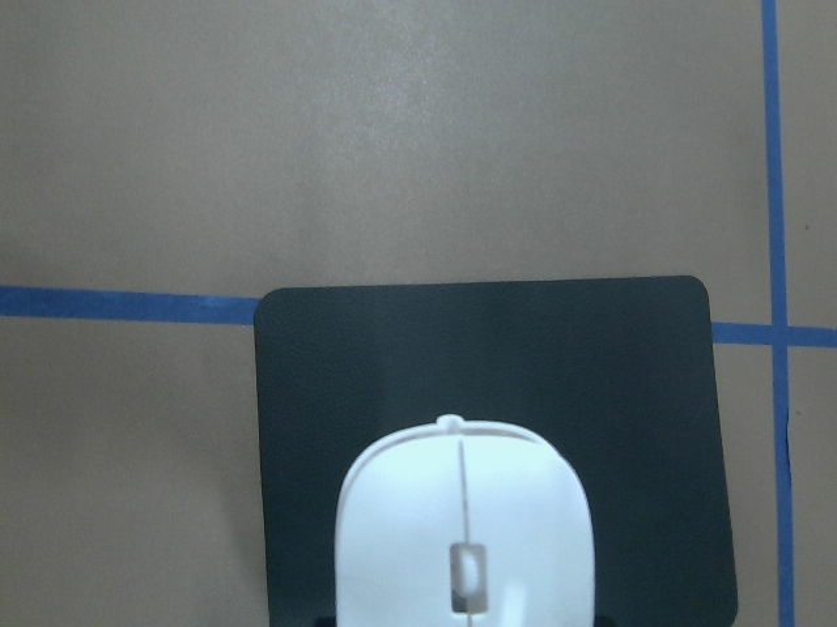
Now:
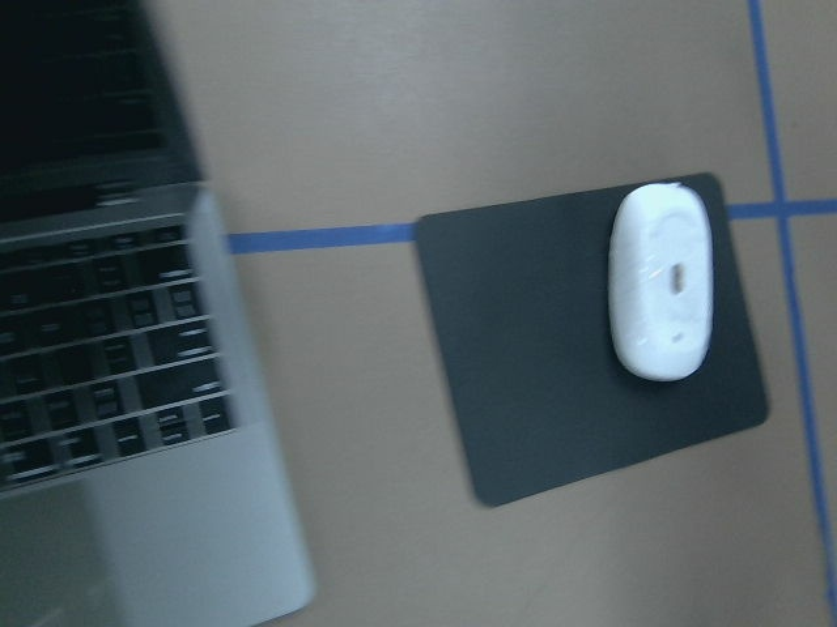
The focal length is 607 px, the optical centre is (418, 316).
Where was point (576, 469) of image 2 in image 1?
out of view
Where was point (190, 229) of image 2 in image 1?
out of view
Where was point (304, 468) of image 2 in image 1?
out of view
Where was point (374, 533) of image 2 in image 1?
out of view
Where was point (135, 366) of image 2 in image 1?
out of view
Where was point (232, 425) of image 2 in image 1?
out of view
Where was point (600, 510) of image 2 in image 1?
out of view
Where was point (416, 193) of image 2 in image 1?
[272, 255]
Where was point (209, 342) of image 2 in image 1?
out of view
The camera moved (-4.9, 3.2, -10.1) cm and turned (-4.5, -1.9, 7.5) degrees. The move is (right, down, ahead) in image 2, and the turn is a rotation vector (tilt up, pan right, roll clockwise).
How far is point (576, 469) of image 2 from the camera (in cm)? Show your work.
Same point in image 1: out of view, so can't triangulate
Depth ~ 34.5 cm
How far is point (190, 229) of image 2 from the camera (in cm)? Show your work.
Same point in image 1: out of view, so can't triangulate
Depth ~ 28.6 cm
